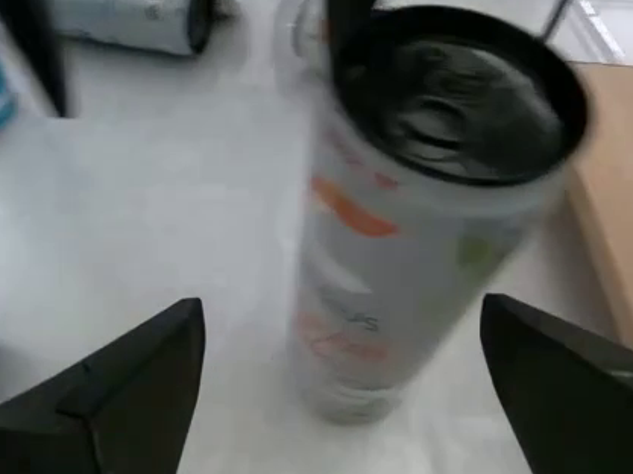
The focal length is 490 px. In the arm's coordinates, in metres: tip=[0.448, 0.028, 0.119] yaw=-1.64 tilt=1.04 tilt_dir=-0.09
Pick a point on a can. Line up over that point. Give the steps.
Can: at (451, 110)
Spot straight below the gripper: (308, 466)
Offset right in the image: about 0.019 m
Offset up in the image: about 0.027 m
Image right, in the arm's axes = (cos(yaw), sin(yaw)) = (cos(-1.64), sin(-1.64)) = (-0.069, -0.998)
Image up, in the arm's axes = (-sin(yaw), cos(yaw)) = (0.998, -0.069)
Move = offset right * image right + offset up * image up = 0.019 * (-0.069, -0.998) + 0.027 * (0.998, -0.069) = (0.026, -0.021) m
New position = tip + move = (0.448, 0.028) + (0.026, -0.021) = (0.474, 0.007) m
Distance to move = sqrt(0.026^2 + (-0.021)^2) = 0.033 m
Lined up to begin with (within 0.02 m)? 0.033 >= 0.02, so no
